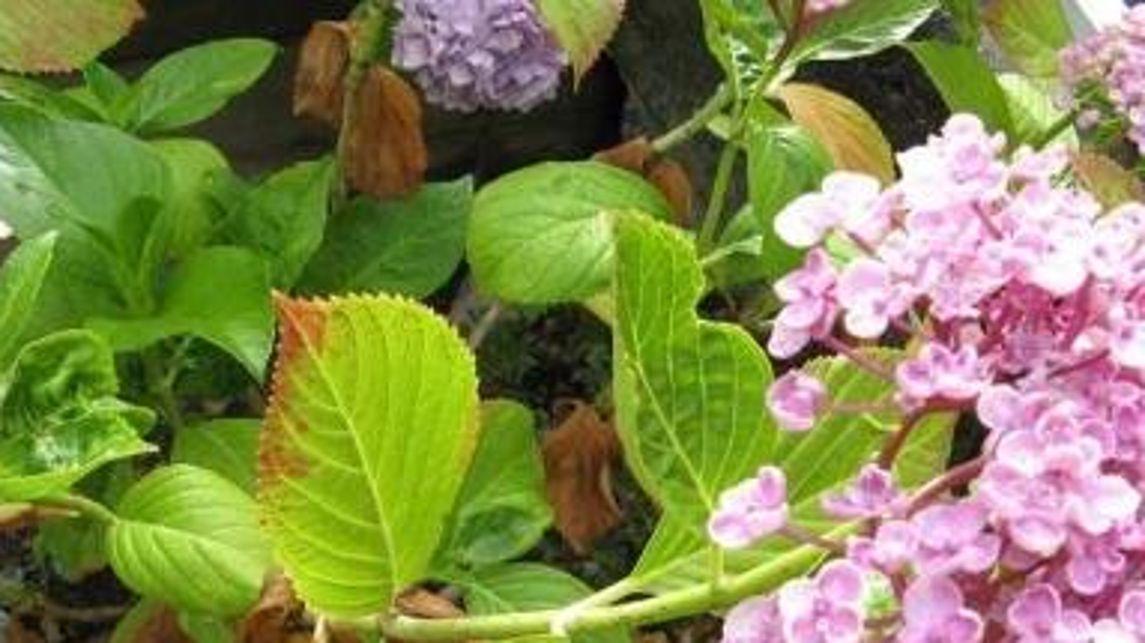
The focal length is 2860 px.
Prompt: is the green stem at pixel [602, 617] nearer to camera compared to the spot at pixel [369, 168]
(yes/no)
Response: yes

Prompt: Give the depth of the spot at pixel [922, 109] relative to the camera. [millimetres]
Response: roughly 1492 millimetres

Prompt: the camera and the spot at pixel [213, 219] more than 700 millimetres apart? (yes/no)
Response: yes

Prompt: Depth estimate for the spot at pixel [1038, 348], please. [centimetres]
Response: roughly 81.6 centimetres

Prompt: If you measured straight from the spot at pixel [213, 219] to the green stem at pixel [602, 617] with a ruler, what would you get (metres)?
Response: roughly 0.465 metres

